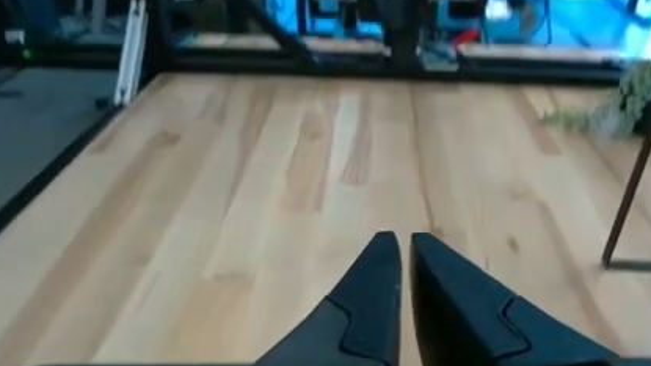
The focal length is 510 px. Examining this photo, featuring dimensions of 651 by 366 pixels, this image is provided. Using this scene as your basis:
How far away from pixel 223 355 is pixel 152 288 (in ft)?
0.30

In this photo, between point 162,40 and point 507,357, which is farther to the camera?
point 162,40

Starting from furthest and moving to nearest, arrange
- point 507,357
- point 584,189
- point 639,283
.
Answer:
point 584,189 → point 639,283 → point 507,357

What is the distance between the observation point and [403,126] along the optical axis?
0.63 meters

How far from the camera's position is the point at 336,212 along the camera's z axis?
480mm

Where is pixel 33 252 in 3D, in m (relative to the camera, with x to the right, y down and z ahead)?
(-0.240, 0.057, 0.441)

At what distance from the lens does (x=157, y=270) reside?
41.9cm

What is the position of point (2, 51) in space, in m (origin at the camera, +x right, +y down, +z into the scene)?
(-0.480, -0.197, 0.792)

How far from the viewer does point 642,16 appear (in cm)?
406.3

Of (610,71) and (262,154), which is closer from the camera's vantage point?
(262,154)

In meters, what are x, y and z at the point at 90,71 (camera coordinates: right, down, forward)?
(-0.353, -0.169, 0.795)

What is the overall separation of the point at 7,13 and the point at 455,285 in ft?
2.86

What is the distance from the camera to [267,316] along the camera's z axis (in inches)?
14.81

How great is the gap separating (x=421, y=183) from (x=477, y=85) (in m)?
0.29

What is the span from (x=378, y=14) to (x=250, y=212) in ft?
0.81

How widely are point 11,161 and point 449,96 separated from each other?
0.54 meters

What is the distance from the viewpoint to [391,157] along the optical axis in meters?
0.56

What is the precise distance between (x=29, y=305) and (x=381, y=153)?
0.36 m

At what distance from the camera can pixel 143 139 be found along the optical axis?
608mm

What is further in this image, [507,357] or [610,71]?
[610,71]

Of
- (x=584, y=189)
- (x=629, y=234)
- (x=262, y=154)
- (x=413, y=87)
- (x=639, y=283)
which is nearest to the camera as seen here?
(x=639, y=283)

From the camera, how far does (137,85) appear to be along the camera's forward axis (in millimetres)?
713

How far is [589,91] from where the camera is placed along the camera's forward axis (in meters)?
0.72
